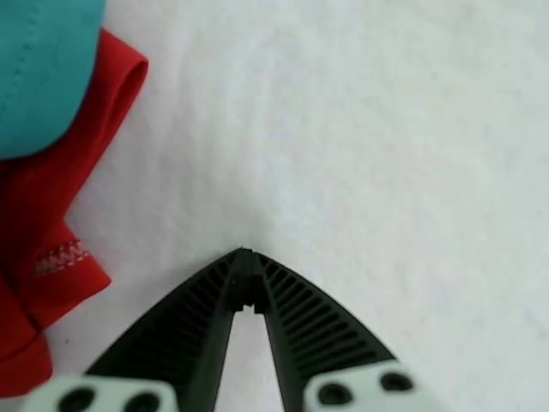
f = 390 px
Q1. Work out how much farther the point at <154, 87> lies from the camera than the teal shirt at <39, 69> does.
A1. 0.032 meters.

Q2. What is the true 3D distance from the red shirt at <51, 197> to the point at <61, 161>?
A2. 0.010 meters.

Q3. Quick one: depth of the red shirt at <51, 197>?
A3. 0.104 meters.

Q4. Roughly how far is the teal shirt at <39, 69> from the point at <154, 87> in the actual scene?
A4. 0.035 meters.

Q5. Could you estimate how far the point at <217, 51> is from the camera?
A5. 0.109 meters.

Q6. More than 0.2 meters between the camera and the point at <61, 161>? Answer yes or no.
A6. No.

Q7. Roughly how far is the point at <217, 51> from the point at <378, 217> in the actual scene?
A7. 0.067 meters.

